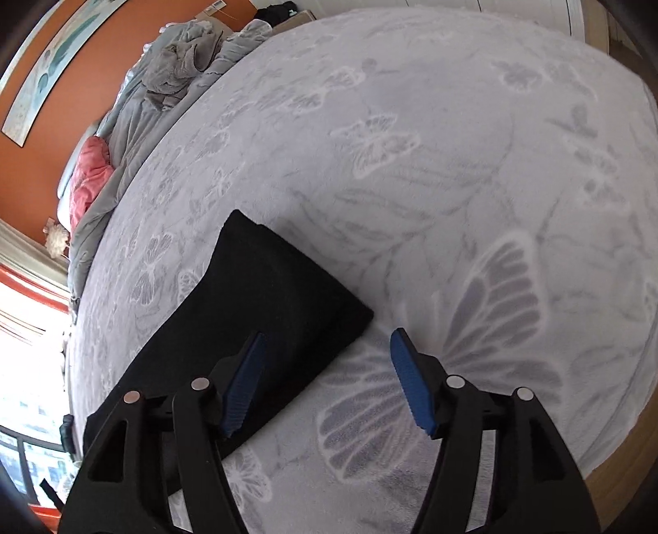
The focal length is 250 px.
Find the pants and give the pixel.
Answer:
(271,311)

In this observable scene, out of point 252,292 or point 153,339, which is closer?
point 252,292

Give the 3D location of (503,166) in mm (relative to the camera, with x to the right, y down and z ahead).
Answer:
(109, -62, 120)

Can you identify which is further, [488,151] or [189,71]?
[189,71]

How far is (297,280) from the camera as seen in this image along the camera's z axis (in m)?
0.15

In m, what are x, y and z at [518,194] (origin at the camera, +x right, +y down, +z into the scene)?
(0.110, -0.042, 0.110)

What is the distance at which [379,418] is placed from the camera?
10.6 cm

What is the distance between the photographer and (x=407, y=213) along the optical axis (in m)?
0.14

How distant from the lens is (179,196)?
341 mm

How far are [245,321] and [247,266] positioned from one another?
0.134ft

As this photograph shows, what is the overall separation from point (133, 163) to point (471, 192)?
1201mm

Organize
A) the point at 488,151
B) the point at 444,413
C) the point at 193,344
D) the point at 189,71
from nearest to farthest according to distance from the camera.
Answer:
the point at 444,413 → the point at 488,151 → the point at 193,344 → the point at 189,71

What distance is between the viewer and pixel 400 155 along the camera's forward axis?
6.34 inches

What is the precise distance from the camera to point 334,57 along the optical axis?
29.4 centimetres

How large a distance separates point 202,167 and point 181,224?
10.6 cm

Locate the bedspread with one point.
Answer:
[452,164]

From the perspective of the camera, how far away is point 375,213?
15.3cm

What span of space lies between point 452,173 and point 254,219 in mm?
160

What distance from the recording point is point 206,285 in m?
0.20
